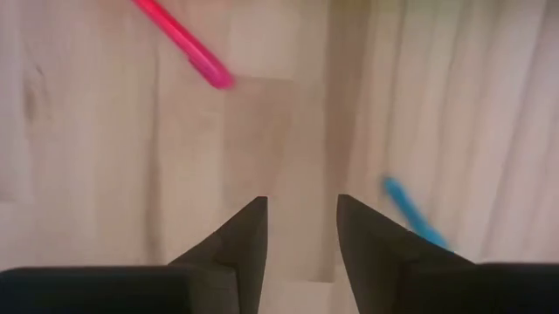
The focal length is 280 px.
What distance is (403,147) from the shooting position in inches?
8.10

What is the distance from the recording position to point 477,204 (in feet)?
0.71

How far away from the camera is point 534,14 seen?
0.624 ft

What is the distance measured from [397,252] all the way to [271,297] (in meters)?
0.19

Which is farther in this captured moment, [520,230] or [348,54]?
[520,230]

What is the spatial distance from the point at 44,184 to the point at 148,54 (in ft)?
0.40

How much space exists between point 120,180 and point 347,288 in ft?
0.63

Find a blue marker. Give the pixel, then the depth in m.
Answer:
(410, 214), 0.212 m

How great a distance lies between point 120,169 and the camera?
205mm

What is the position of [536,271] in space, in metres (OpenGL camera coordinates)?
(0.034, -0.015, -0.037)

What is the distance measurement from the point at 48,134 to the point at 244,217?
0.20 m

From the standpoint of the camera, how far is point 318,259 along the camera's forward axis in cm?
22.0

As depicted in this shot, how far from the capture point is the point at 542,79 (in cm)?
19.8

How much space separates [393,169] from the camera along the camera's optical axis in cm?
20.9

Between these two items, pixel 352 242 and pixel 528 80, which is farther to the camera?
pixel 528 80

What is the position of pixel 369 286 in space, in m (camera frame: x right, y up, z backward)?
(0.026, -0.035, -0.078)

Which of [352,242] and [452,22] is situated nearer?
[352,242]

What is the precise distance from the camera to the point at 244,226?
0.08 metres
